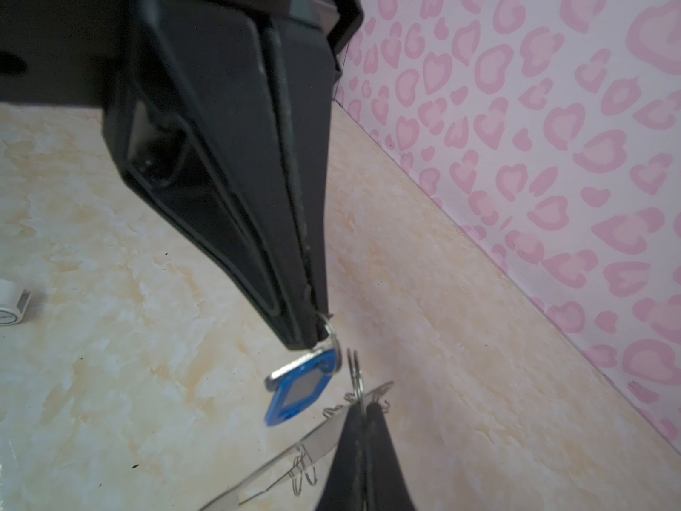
pixel (372, 245) camera distance	47.9 cm
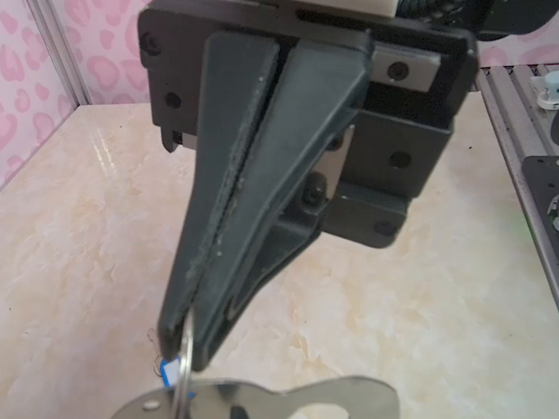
pixel (555, 286) camera distance	40.5 cm
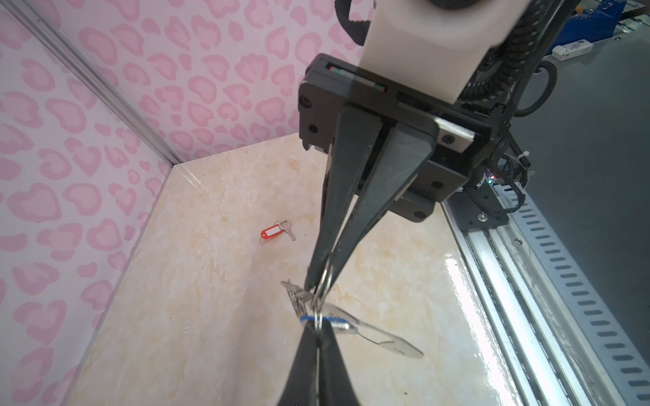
pixel (177, 150) camera distance	75.6 cm
